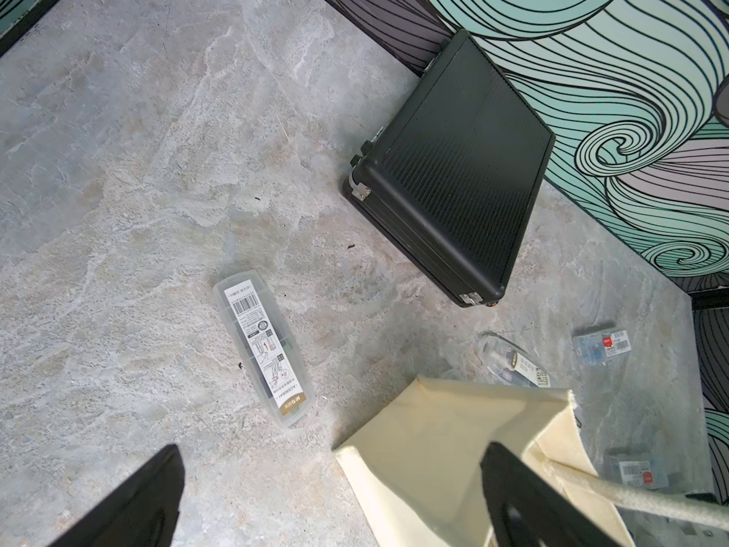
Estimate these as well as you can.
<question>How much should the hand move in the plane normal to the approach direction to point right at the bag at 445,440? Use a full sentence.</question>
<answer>Aligning the claw with the bag at 445,440 in gripper coordinates takes 8.6 cm right and 11.8 cm down.</answer>
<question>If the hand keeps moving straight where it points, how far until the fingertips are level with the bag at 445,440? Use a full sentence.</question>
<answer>The forward distance from the fingertips along the gripper's axis to the bag at 445,440 is 9.3 cm.</answer>
